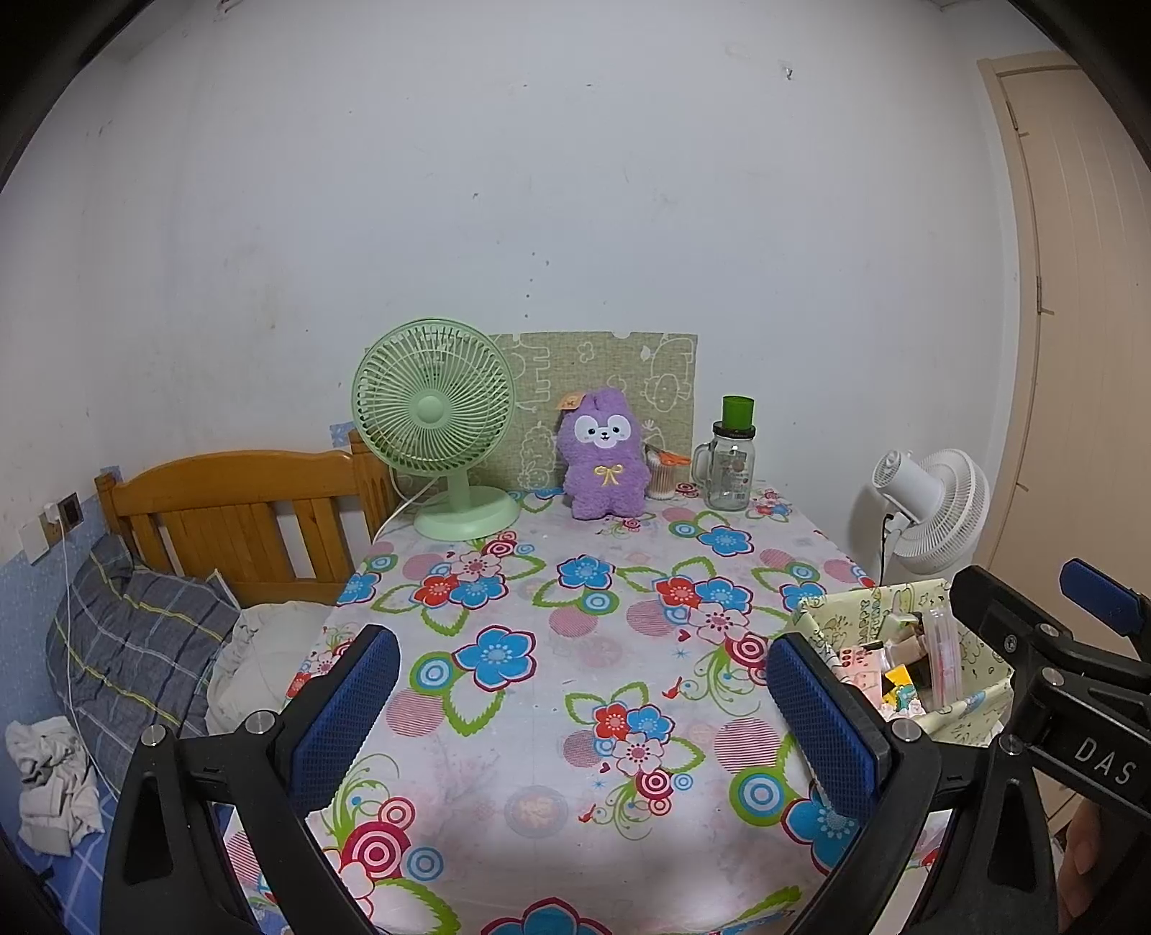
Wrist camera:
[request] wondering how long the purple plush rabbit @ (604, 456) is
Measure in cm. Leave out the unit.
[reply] 22.2
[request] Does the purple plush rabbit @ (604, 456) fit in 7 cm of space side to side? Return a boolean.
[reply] false
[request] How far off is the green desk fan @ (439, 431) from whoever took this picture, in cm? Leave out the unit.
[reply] 54.0
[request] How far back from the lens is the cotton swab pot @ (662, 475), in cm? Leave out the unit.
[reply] 75.5
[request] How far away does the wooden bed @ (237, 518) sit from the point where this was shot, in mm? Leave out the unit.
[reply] 746
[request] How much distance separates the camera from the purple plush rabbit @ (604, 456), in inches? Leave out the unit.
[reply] 27.3
